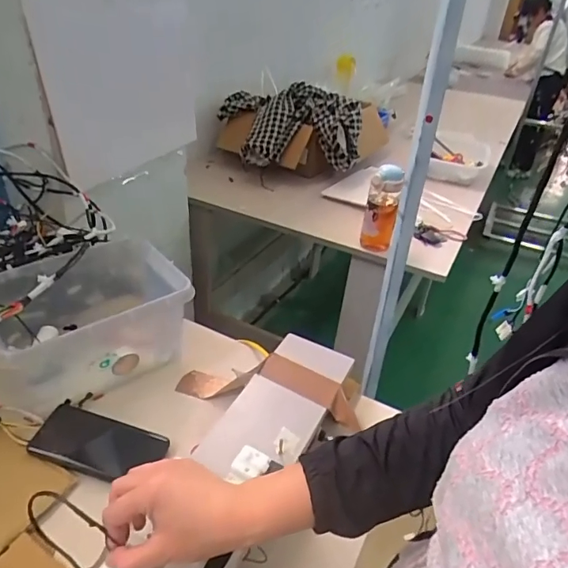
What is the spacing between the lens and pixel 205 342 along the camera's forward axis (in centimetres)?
81.9

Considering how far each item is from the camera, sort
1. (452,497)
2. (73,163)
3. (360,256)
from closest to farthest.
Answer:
(452,497)
(73,163)
(360,256)

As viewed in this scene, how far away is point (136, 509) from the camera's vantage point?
1.270 ft

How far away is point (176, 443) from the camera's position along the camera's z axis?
648 mm

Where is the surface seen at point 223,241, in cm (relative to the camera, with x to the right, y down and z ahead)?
(-21.1, -14.7, 164.6)

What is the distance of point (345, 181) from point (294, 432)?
104.3cm

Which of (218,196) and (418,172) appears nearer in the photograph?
(418,172)

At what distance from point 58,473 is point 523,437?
1.809ft

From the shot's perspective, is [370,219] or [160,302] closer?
[160,302]

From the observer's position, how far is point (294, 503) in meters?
0.40

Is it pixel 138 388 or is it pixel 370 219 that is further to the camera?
pixel 370 219

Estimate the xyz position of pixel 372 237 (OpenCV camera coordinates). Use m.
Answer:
(0.218, -0.113, 1.158)

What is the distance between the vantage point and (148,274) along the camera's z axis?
2.619ft

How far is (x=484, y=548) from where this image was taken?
0.24 meters

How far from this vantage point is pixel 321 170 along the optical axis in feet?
5.02

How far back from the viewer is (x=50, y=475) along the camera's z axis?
0.59m

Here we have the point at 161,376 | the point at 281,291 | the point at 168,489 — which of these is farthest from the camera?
the point at 281,291

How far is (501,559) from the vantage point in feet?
0.74

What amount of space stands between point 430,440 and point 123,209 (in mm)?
1012

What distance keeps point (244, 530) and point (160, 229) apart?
107.4 centimetres

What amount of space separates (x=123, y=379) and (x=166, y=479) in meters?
0.35

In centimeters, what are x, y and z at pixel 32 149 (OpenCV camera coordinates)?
(-47.5, -25.3, 89.1)
